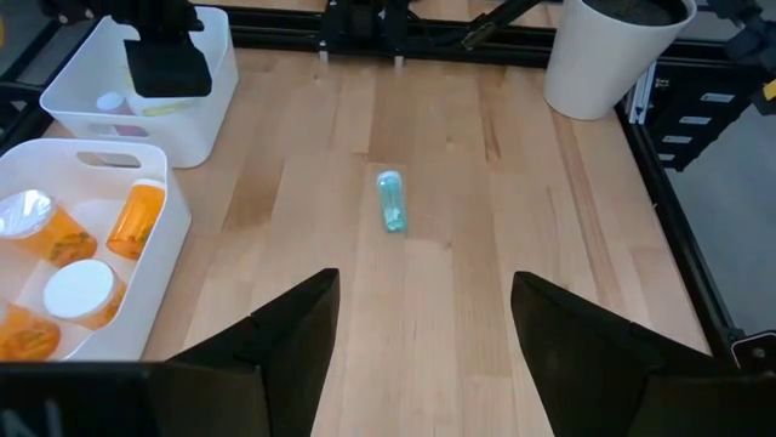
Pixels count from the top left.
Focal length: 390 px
Lining the jaws up with the white pot near (608, 49) requires a translation of twenty-three centimetres to the right and nine centimetres up.
Along the camera's viewing axis, the orange bottle near (39, 225) is thirty-two centimetres out.
Laterally, the white cap near (79, 287) lies away from the gripper tips by twenty-four centimetres to the left.
I need to move sideways to line up with the orange bottle near (39, 225), and the move is thirty centimetres to the left.
The forward offset of the white cap near (79, 287) from the gripper's fingertips along the tool axis is sixteen centimetres.
